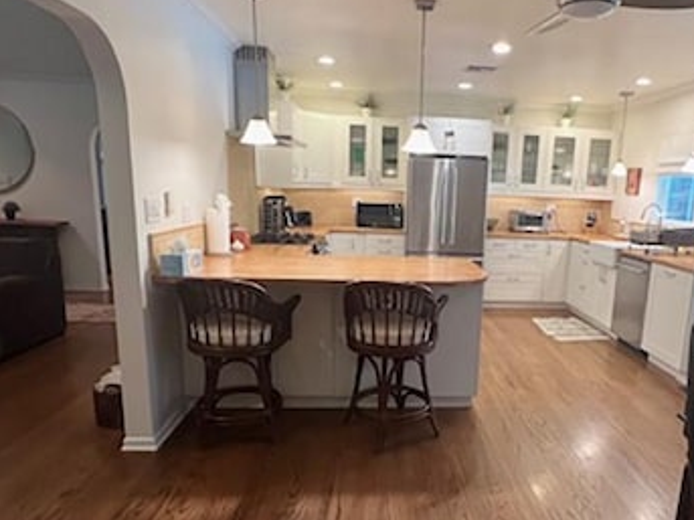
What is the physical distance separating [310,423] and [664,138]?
14.6 feet

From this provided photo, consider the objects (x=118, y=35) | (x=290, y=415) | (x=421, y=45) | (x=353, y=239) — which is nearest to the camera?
(x=118, y=35)

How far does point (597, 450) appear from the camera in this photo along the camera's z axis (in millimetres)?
2826

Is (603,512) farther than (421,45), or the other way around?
(421,45)

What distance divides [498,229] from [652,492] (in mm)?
4442

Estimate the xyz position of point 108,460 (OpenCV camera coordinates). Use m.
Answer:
(-1.16, 1.02, 2.92)

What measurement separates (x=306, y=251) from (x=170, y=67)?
1606 millimetres

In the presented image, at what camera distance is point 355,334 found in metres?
2.99

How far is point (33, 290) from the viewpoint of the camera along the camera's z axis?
4909mm

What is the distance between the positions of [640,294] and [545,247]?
1697mm

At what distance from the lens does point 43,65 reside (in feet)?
19.5

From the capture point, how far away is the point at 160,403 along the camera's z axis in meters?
3.14

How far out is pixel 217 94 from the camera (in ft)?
14.0

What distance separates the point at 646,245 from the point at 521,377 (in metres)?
1.94

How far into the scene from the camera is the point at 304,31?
403 centimetres

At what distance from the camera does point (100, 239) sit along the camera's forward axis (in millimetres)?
6566

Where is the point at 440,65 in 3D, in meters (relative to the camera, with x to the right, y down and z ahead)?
(0.85, -1.68, 4.89)

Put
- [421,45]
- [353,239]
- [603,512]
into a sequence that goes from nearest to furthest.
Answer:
[603,512]
[421,45]
[353,239]

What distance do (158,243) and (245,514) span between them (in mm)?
1512

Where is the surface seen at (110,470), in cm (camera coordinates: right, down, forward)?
(-111, 103, 282)

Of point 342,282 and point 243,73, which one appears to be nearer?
point 342,282

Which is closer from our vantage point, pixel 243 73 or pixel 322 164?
pixel 243 73

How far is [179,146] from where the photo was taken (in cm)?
349
